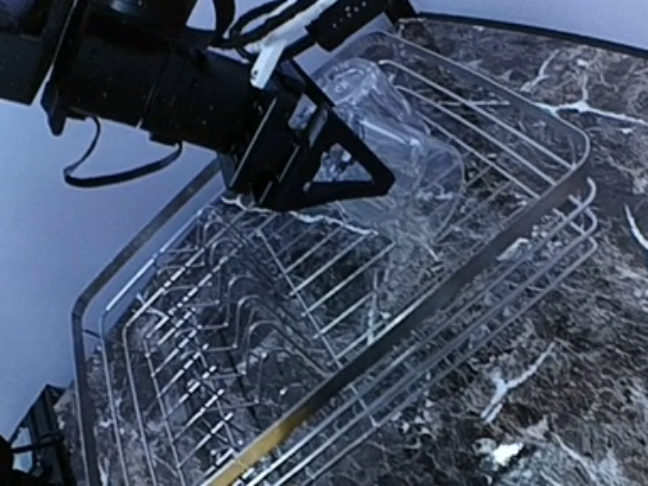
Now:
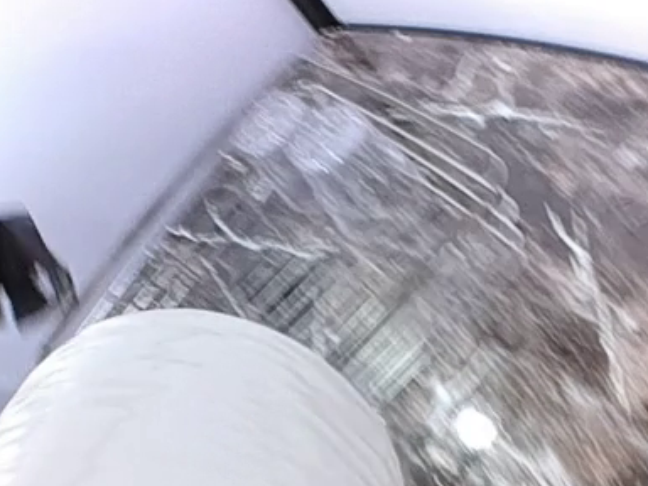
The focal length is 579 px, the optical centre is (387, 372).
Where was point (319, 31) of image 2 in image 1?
[392, 18]
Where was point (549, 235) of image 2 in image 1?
[621, 230]
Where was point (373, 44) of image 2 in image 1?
[445, 32]
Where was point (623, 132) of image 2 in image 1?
out of view
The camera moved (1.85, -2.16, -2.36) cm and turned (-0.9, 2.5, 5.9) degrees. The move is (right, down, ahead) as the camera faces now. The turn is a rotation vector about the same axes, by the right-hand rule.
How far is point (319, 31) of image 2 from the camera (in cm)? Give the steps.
Same point in image 1: (392, 18)
Lens distortion: too large to triangulate
Depth by eye ≈ 73.0 cm
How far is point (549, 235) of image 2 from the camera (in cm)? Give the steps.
Same point in image 1: (621, 230)
Lens distortion: too large to triangulate
Depth by eye ≈ 41.5 cm
